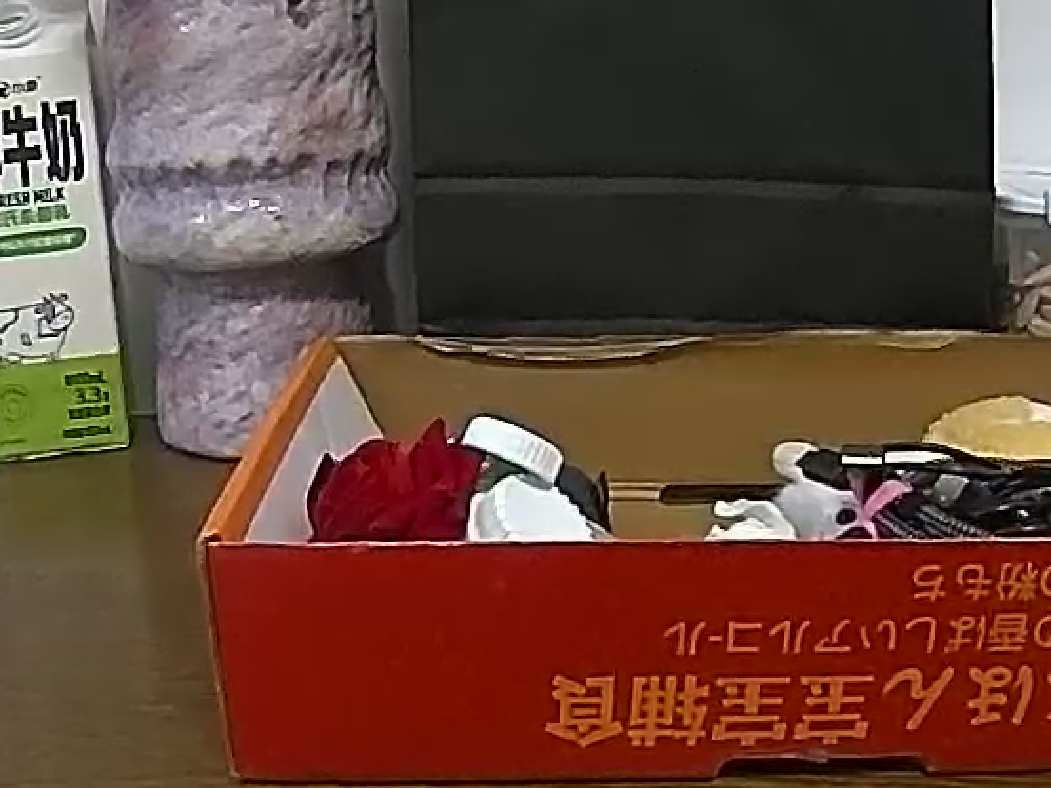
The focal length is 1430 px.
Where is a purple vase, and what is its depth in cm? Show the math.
Position in the image: (246, 151)
Edges: (115, 206), (391, 180)
Apparent span = sqrt((391 - 115)^2 + (206 - 180)^2) = 277 px
Physical span ≈ 12.4 cm
Distance from the camera = focal length * physical span / apparent span = 1430 * 12.4 / 277 = 64.0 cm
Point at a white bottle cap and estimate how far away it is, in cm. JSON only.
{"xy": [511, 442], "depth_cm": 40.7}
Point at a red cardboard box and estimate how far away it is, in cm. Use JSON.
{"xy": [648, 657], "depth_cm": 35.5}
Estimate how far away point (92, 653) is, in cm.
47.3
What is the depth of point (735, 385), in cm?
54.9
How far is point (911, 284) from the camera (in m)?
0.575
